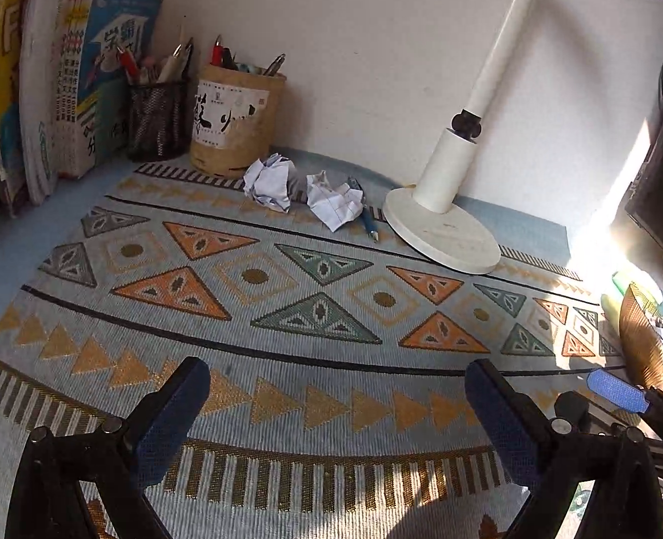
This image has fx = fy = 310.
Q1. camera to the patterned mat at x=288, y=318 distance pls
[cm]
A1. 19.6 cm

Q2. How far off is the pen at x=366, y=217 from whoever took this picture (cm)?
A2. 31.4 cm

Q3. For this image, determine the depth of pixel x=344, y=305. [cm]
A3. 21.9 cm

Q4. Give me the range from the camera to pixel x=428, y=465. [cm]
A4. 13.9 cm

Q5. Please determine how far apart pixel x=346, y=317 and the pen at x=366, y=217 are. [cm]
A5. 13.7 cm

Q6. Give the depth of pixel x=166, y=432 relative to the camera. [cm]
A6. 6.8 cm

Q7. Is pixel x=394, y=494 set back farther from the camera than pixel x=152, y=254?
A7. No

